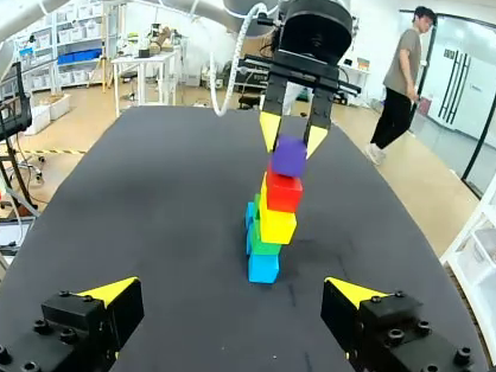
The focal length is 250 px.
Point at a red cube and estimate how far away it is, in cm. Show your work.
Location: (285, 190)
Edges: (266, 186), (301, 190)
Apparent size = sqrt((301 - 266)^2 + (190 - 186)^2) = 35 px
True size: about 3.5 cm
Depth = focal length * true size / apparent size = 250 * 3.5 / 35 = 25.0 cm
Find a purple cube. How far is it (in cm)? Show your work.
Location: (290, 154)
Edges: (285, 174), (293, 138)
Apparent size = sqrt((293 - 285)^2 + (174 - 138)^2) = 37 px
True size: about 3.7 cm
Depth = focal length * true size / apparent size = 250 * 3.7 / 37 = 25.0 cm
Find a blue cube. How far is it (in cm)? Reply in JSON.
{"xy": [264, 267], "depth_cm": 27.5}
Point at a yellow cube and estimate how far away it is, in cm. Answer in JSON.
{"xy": [277, 225], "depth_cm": 24.8}
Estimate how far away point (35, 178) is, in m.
1.537
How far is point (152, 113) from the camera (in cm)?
67.1
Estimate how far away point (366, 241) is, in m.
0.360
